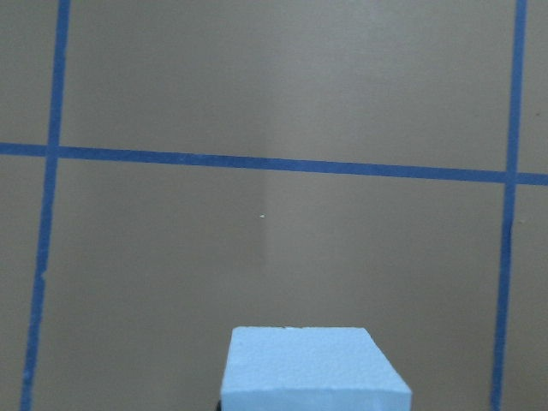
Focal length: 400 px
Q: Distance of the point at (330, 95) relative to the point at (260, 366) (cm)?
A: 26 cm
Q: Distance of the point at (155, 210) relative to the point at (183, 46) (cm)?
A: 14 cm
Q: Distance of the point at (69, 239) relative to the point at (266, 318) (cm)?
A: 18 cm
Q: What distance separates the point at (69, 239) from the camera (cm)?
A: 33 cm
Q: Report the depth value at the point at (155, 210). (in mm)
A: 330 mm
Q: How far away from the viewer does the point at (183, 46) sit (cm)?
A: 33 cm
